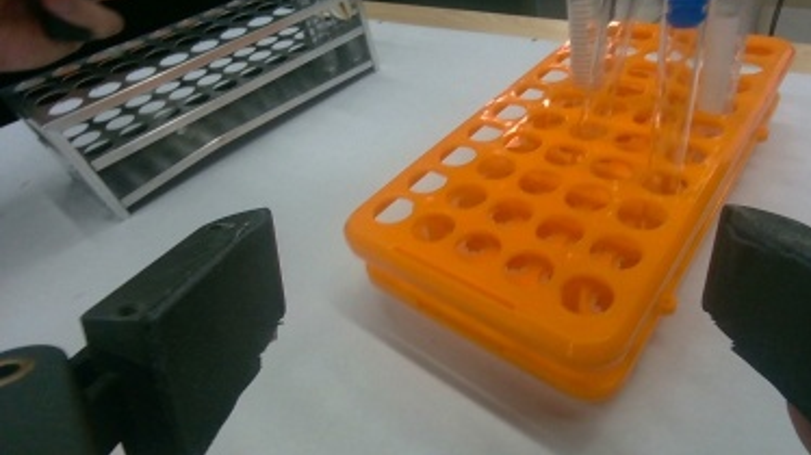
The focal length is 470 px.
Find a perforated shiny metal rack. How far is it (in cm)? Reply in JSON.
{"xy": [144, 107], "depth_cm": 32.6}
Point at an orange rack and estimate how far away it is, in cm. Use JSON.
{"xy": [521, 237], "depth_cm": 17.9}
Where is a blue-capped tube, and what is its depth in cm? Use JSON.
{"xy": [664, 170], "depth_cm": 19.3}
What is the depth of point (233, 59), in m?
0.37
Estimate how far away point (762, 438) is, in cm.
16.1
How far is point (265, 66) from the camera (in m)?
0.36
